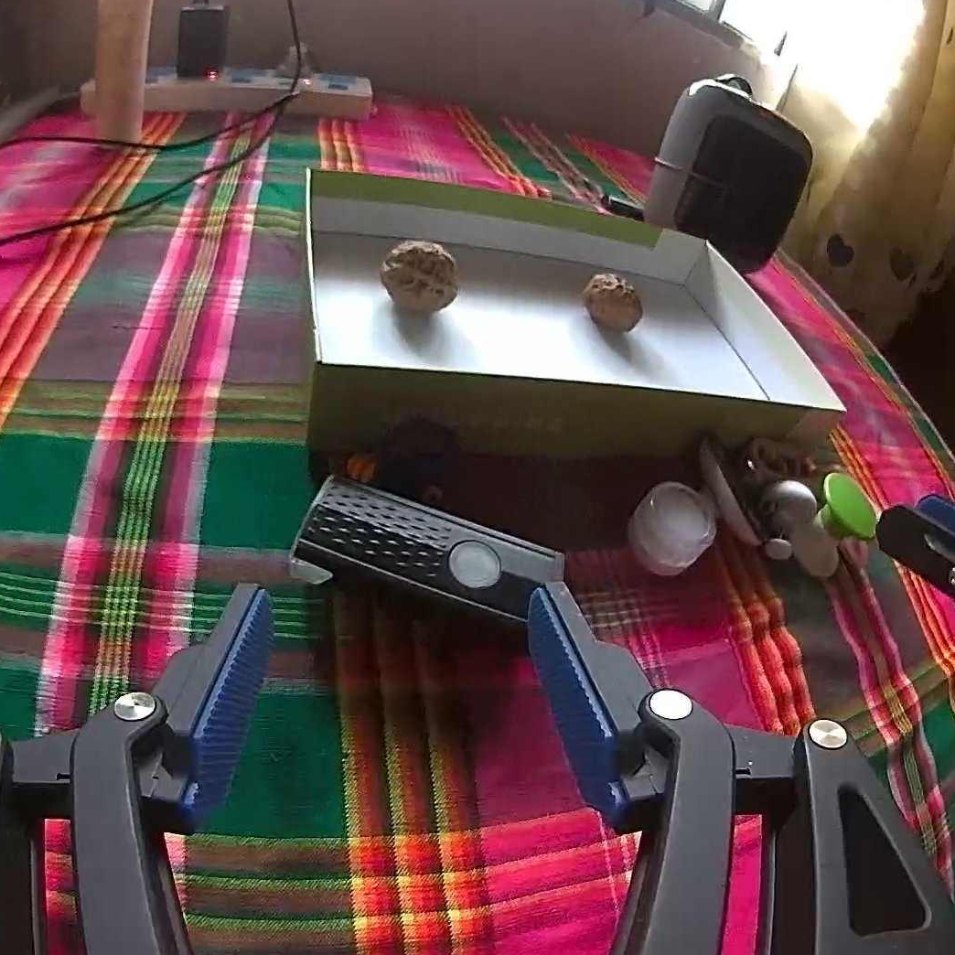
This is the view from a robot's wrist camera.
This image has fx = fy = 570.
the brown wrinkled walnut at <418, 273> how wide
approximately 3.0 cm
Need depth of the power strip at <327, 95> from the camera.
approximately 39.6 cm
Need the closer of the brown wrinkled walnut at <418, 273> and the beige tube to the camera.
the brown wrinkled walnut
